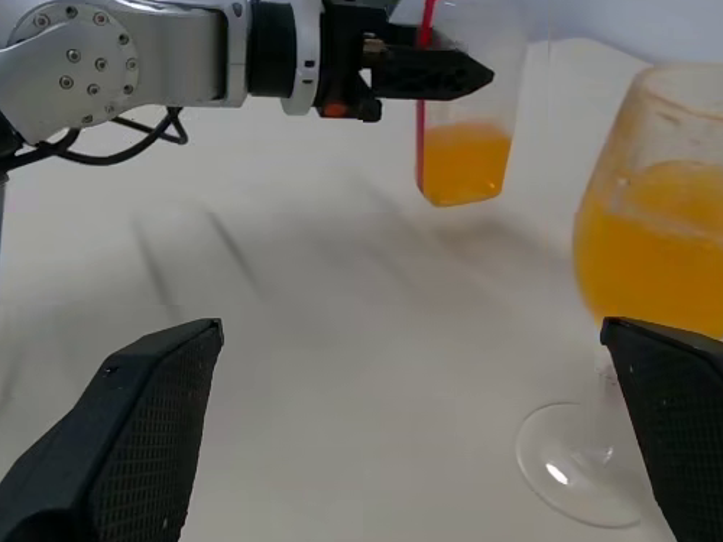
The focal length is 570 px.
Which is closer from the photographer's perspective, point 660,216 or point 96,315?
point 660,216

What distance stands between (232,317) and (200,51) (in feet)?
0.476

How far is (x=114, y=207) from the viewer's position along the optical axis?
1.397 feet

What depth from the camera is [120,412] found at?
2.57 inches

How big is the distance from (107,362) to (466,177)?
328 millimetres

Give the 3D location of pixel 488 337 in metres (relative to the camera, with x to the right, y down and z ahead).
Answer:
(0.072, 0.038, 0.323)

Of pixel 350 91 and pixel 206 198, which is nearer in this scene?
pixel 350 91

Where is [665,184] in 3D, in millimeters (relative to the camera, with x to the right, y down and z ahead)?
(91, -26, 170)

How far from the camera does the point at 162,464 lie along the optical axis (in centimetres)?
7.3

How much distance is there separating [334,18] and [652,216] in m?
0.192

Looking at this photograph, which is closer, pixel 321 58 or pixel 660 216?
pixel 660 216

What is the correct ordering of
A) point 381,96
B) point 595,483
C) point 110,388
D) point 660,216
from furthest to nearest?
1. point 381,96
2. point 595,483
3. point 660,216
4. point 110,388

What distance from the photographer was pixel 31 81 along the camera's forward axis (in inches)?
9.68

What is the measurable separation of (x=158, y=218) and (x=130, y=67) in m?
0.166

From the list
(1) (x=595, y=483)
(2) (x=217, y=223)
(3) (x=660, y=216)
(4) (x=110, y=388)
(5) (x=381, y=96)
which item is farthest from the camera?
(2) (x=217, y=223)

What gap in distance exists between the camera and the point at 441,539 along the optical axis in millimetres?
227

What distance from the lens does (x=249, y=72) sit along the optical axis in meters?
0.295

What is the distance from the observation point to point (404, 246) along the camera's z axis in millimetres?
393

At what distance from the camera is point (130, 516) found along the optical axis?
0.210 ft

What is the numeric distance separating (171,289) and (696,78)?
29.0 cm

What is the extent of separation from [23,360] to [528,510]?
0.874 feet

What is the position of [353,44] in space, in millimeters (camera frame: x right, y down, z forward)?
(-4, -120, 302)

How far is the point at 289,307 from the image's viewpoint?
340 mm
